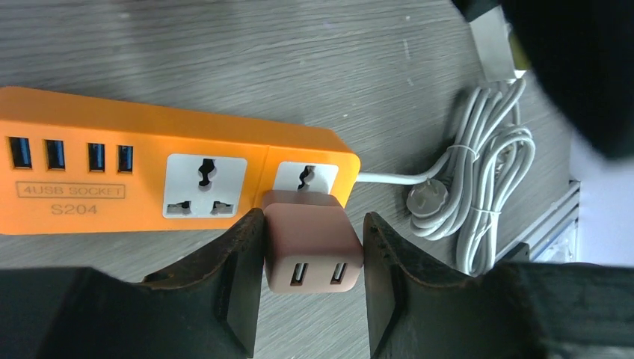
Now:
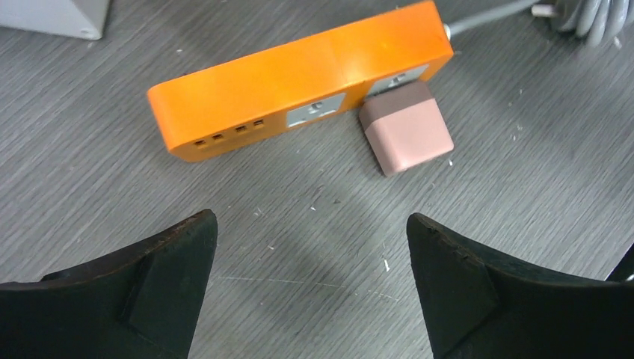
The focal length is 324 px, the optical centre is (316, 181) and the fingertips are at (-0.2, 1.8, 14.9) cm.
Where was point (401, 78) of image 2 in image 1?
[310, 182]
